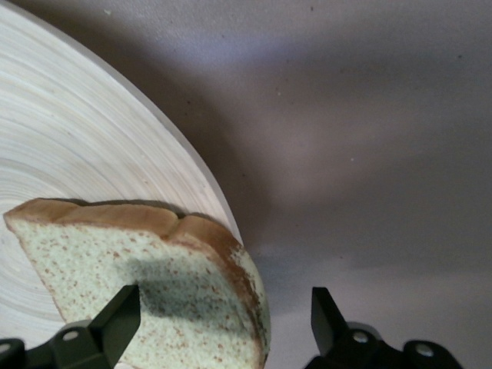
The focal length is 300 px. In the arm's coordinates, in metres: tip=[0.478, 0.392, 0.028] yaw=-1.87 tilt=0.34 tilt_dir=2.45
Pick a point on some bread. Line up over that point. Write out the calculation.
Bread: pixel (154, 284)
Where the gripper would land: (228, 293)
Gap right in the picture ≈ -0.032 m
Gap up in the picture ≈ 0.019 m
Picture right, in the arm's axes = (cos(yaw), sin(yaw)) = (cos(-1.87), sin(-1.87)) = (-0.295, -0.956)
Picture up, in the arm's axes = (-sin(yaw), cos(yaw)) = (0.956, -0.295)
Move = gap right · picture right + gap up · picture up = -0.032 · (-0.295, -0.956) + 0.019 · (0.956, -0.295) = (0.028, 0.025) m
Target = tip + move = (0.478, 0.392) + (0.028, 0.025) = (0.506, 0.417) m
Length of the move = √(0.028² + 0.025²) = 0.038 m
Lined up to begin with (within 0.02 m)? 0.038 ≥ 0.02, so no
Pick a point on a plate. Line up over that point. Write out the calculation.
Plate: pixel (76, 170)
Where the gripper would land: (228, 293)
Gap right in the picture ≈ -0.081 m
Gap up in the picture ≈ 0.066 m
Picture right, in the arm's axes = (cos(yaw), sin(yaw)) = (cos(-1.87), sin(-1.87)) = (-0.295, -0.956)
Picture up, in the arm's axes = (-sin(yaw), cos(yaw)) = (0.956, -0.295)
Move = gap right · picture right + gap up · picture up = -0.081 · (-0.295, -0.956) + 0.066 · (0.956, -0.295) = (0.087, 0.058) m
Target = tip + move = (0.478, 0.392) + (0.087, 0.058) = (0.565, 0.450) m
Length of the move = √(0.087² + 0.058²) = 0.105 m
Lined up to begin with (within 0.02 m)? 0.105 ≥ 0.02, so no
